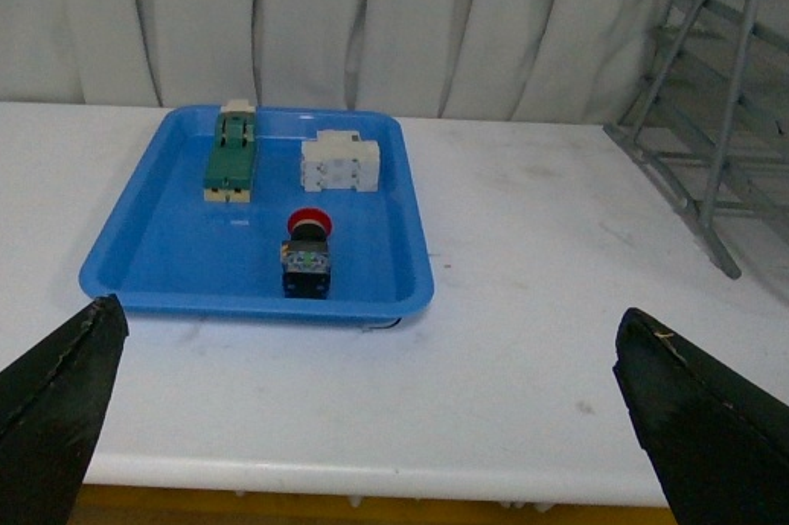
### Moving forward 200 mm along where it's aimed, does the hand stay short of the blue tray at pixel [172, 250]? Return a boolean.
true

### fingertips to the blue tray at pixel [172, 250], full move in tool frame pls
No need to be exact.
12 cm to the left, 25 cm down and 34 cm forward

